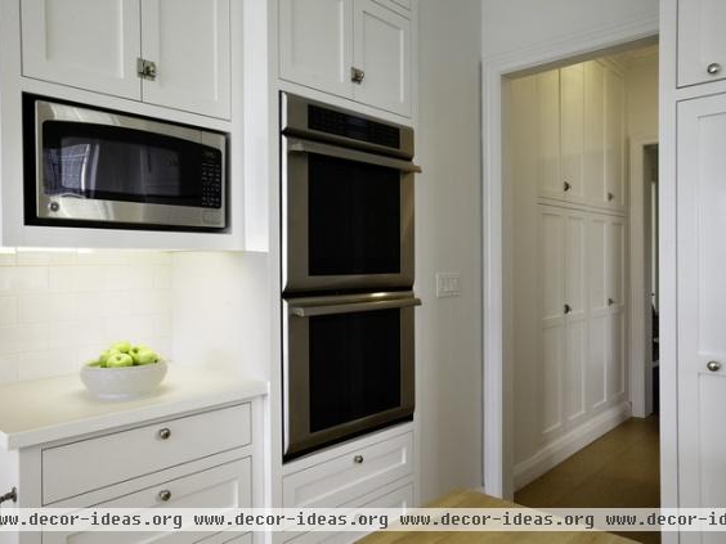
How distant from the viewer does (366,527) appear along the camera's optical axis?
2035mm

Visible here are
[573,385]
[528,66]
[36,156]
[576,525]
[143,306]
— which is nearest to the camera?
[576,525]

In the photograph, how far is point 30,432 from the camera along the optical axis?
1.26m

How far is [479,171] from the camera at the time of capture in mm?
2880

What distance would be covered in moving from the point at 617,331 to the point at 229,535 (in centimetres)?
381

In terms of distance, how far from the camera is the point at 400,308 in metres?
2.17

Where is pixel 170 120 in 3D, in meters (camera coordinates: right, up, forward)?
(-0.58, 0.46, 1.64)

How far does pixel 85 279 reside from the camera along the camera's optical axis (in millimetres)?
1949

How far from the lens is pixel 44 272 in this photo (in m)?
1.84

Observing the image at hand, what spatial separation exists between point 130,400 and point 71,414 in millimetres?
171

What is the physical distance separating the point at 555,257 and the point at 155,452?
2.90 metres

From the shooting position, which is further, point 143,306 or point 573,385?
point 573,385

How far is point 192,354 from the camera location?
208cm

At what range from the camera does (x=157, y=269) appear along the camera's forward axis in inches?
84.3

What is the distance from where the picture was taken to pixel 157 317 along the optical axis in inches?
84.4

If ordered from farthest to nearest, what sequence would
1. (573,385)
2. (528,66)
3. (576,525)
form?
(573,385) > (528,66) > (576,525)

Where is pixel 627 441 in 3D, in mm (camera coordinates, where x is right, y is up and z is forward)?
(1995, -1281, 4079)

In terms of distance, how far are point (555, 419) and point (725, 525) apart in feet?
6.06

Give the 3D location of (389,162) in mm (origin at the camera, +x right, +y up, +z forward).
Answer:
(102, 422, 2084)

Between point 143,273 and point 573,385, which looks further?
point 573,385

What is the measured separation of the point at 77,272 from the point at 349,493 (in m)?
1.27

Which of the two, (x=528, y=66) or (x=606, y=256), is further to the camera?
(x=606, y=256)

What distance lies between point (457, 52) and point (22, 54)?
6.56 feet
